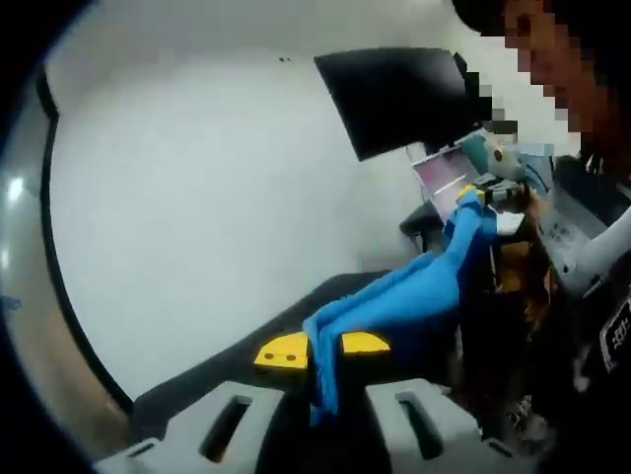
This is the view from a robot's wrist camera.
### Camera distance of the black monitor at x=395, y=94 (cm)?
Looks like 51.4 centimeters.

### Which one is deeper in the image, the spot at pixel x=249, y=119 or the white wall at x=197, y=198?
It would be the spot at pixel x=249, y=119.

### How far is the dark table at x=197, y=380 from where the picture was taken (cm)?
About 51.1 centimeters.

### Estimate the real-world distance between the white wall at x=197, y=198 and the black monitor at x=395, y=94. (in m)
About 0.839 meters.

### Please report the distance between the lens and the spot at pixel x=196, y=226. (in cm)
About 74.0 centimeters from the camera.

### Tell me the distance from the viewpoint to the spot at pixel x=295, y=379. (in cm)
6.3 centimeters, roughly.

